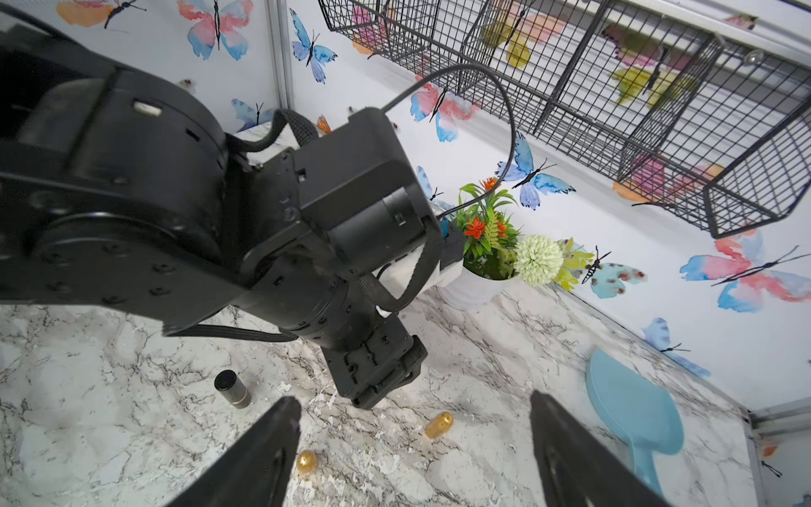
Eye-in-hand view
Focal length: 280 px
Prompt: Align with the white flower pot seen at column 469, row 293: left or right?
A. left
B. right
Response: B. right

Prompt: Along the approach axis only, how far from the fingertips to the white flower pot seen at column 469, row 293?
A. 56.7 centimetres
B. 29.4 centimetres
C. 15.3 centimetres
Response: B. 29.4 centimetres

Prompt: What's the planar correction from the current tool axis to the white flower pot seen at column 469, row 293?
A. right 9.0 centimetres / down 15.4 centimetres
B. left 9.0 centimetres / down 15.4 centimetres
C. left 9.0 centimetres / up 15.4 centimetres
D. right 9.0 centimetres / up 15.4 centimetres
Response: A. right 9.0 centimetres / down 15.4 centimetres

